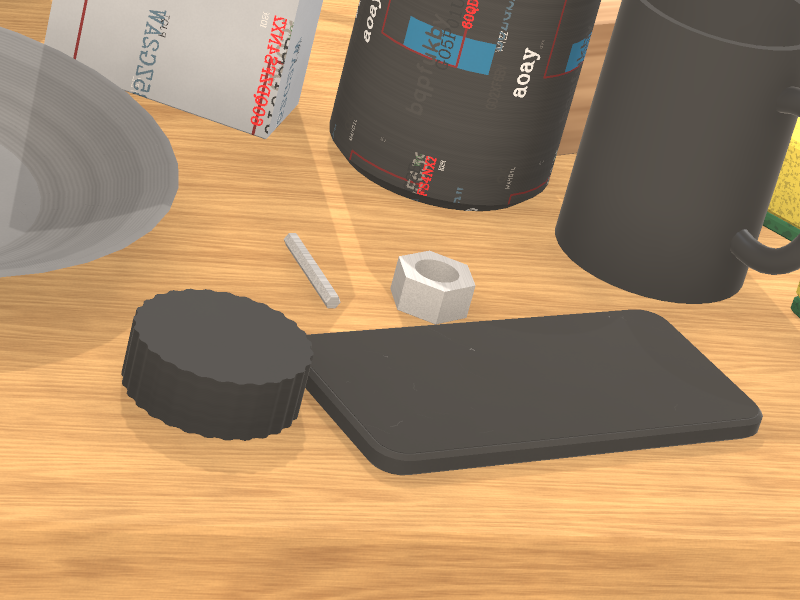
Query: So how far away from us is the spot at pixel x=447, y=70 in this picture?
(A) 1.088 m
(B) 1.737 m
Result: (A)
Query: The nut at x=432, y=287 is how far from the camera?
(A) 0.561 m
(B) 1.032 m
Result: (B)
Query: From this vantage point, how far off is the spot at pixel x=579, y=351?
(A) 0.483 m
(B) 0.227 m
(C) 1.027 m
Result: (C)
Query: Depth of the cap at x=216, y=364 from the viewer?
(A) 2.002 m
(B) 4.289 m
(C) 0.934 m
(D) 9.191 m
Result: (C)
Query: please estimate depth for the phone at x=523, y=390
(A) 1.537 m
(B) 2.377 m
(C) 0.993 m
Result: (C)
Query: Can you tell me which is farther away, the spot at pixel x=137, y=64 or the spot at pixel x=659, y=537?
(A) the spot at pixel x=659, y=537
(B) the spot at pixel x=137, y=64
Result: (B)
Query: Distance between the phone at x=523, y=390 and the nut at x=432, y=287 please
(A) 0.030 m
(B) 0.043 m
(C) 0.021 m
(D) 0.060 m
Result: (D)
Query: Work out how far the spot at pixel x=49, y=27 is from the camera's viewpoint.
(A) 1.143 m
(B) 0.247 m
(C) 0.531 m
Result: (A)
